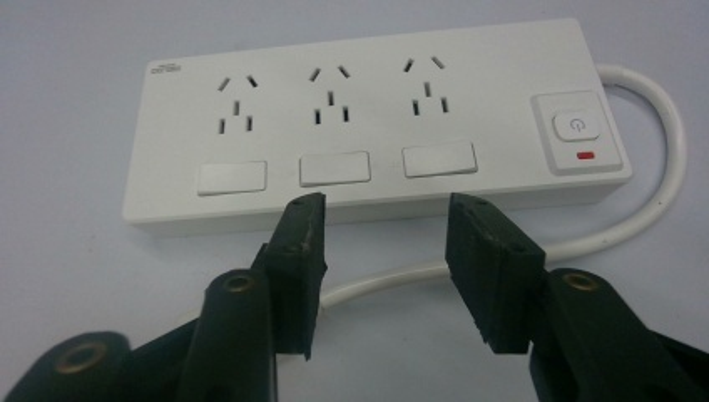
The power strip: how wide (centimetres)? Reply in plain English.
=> Around 8.8 centimeters across.
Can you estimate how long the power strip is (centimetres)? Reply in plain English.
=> I'd put the power strip at 20.9 centimeters.
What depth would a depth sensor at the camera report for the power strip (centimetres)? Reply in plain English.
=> Around 15.8 centimeters.
